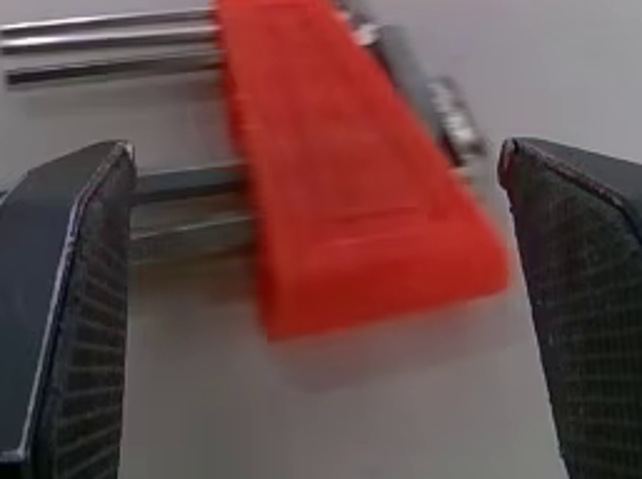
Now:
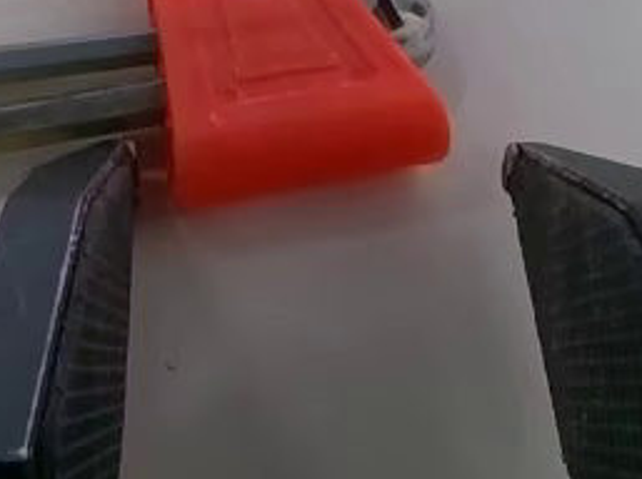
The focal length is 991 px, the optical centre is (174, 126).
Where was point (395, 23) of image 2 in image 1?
moved
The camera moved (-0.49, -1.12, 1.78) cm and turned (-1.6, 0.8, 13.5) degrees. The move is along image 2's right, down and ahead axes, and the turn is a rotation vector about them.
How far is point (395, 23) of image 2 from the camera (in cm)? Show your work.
In image 1: it moved, so can't triangulate
Estimated depth ≈ 12.6 cm
